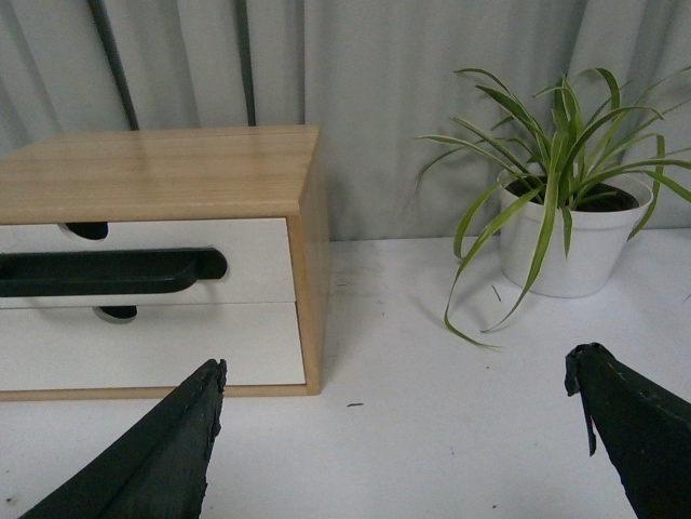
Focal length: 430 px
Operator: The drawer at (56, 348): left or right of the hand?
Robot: Left
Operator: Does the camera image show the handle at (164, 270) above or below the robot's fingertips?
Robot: Above
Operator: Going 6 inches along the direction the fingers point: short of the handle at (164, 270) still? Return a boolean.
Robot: True
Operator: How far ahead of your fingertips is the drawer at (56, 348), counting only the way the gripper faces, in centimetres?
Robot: 22.5 centimetres
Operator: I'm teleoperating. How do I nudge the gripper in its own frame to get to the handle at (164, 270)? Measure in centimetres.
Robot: Left 14.6 centimetres, down 9.7 centimetres and forward 20.2 centimetres
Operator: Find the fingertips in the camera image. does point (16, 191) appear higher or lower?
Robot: Higher
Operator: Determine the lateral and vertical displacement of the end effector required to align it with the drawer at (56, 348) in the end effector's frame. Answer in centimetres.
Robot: Left 27.6 centimetres and down 19.5 centimetres
